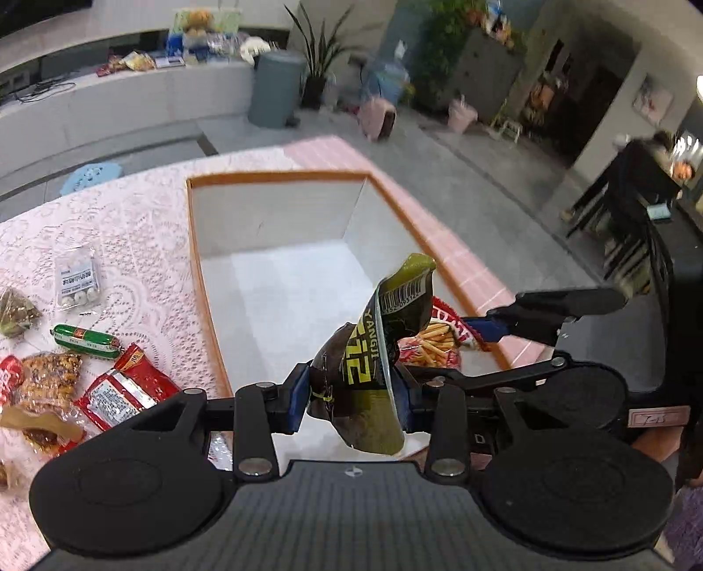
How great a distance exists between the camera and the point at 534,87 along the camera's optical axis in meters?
3.228

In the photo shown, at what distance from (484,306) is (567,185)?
10.367 ft

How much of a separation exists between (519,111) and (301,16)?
3.240m

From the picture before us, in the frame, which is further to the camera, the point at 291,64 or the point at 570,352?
the point at 291,64

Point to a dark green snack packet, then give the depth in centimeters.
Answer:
(378,352), 11.0 centimeters

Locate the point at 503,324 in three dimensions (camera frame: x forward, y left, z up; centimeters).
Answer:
(20.6, -10.2, -2.1)

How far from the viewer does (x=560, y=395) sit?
0.362 feet

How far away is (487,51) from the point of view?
1.951m

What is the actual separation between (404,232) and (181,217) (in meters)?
0.285

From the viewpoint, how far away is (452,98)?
2243 mm

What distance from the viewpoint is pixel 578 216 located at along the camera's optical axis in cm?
195.6

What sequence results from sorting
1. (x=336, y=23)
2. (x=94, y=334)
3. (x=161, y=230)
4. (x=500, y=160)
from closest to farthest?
(x=94, y=334) < (x=161, y=230) < (x=336, y=23) < (x=500, y=160)

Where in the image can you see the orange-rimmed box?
[207, 281]

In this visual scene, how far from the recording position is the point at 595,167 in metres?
2.938

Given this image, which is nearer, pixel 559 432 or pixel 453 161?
pixel 559 432

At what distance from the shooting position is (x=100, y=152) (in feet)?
3.368

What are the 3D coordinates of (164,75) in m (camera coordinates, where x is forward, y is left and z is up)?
(1.054, 0.853, 0.989)

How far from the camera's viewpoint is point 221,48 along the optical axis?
1.204m

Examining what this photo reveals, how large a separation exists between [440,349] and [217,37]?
1.801m
